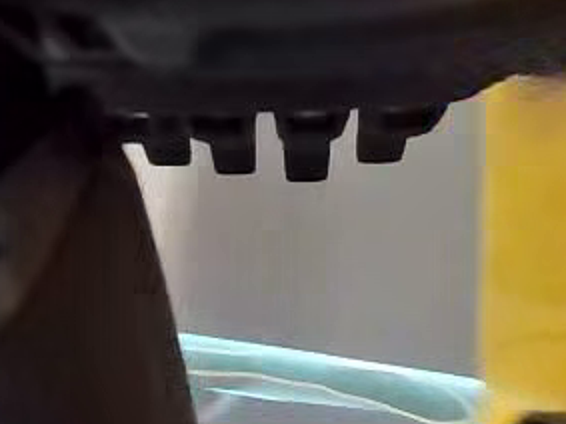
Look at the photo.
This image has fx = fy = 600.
<question>From where this photo was taken, how far away is the surface at (295, 65)? In mm, please. Roughly is fine. Number only.</question>
<answer>62</answer>
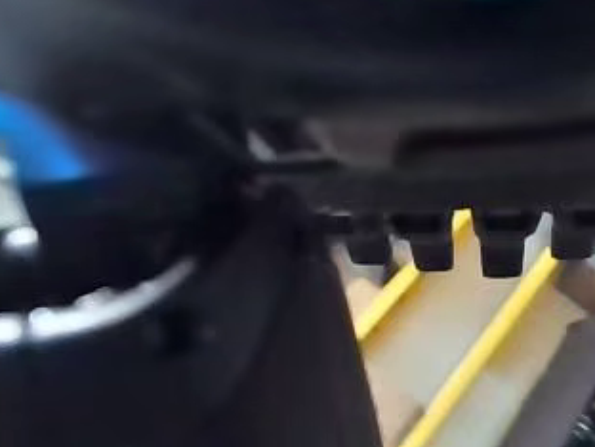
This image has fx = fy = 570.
<question>From where this photo was taken, how far away is the surface at (296, 205)? In mm, please. Roughly is fine. Number only.</question>
<answer>61</answer>
